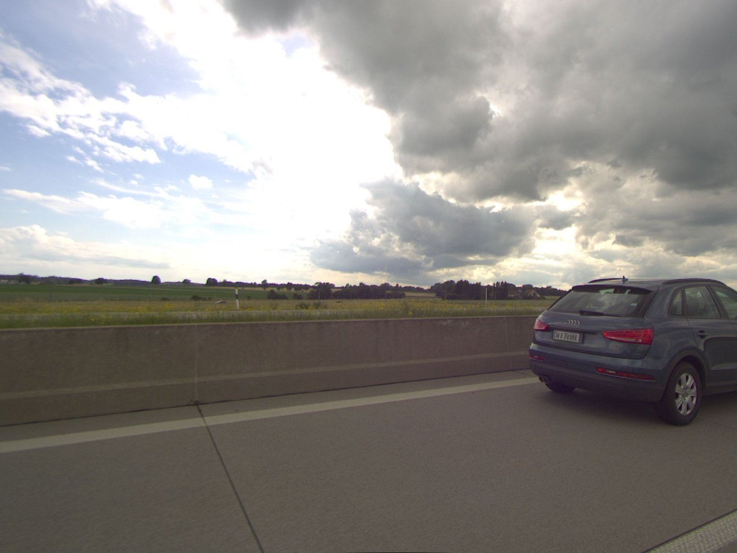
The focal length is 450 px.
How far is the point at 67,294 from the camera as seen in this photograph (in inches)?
980

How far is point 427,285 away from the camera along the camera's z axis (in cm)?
444

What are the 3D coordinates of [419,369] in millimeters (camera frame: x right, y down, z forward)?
(440, 761, 3847)

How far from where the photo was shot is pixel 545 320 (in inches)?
153

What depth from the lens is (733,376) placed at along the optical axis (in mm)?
7055

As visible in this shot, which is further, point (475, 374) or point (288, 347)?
point (288, 347)

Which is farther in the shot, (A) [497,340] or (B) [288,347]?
(B) [288,347]

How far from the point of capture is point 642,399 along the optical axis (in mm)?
4378

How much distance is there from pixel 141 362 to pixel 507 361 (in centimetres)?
409

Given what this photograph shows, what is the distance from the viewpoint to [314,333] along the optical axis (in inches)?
248

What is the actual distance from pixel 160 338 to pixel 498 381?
12.9ft

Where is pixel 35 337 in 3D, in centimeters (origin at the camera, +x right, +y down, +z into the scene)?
(-345, 61, 497)

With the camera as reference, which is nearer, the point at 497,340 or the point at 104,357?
the point at 497,340

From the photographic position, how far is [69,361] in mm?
5063

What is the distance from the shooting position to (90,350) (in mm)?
5135

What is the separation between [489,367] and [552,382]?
820 millimetres

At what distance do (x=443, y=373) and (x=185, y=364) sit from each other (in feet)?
11.2

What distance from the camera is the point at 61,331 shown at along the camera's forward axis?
5.06 metres

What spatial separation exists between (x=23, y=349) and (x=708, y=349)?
24.3 ft

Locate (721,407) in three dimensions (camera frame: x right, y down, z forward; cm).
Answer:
(428, 152, 521)

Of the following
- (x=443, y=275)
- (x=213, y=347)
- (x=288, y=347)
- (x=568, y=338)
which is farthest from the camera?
(x=288, y=347)

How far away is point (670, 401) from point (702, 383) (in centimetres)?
62

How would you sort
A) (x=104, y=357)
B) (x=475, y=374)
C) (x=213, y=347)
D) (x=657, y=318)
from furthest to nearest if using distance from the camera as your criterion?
(x=213, y=347) > (x=104, y=357) > (x=657, y=318) > (x=475, y=374)
